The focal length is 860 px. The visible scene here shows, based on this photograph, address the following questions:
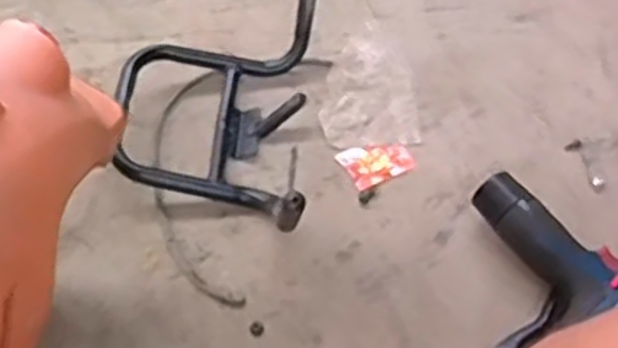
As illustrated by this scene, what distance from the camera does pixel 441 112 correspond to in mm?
924

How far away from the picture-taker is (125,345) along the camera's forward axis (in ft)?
2.636

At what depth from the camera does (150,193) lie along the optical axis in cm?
87.8

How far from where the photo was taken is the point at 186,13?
101.1 cm

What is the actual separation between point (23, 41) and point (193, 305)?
0.346m

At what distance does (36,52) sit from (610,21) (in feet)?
2.265

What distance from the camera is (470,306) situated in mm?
818

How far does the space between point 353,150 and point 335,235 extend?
10.1 centimetres

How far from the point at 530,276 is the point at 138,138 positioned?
1.382 feet

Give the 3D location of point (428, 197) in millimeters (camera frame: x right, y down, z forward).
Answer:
(119, 23, 874)

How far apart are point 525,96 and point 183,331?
437 mm

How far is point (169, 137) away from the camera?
92.5 cm

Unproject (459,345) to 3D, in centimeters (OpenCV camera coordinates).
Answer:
(13.4, 15.3, 79.8)

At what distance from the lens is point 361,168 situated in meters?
0.892

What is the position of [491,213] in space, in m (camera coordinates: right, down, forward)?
(0.170, 0.036, 0.817)

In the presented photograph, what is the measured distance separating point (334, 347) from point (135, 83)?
0.344 m

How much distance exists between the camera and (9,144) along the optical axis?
1.651 ft

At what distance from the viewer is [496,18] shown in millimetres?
996
